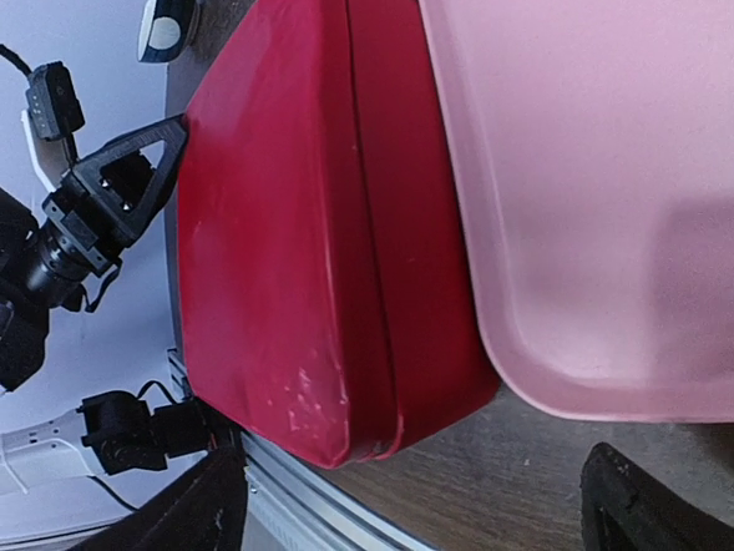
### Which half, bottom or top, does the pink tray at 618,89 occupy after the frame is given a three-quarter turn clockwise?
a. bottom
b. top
b

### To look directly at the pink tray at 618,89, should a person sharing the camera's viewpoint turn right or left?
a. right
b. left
a

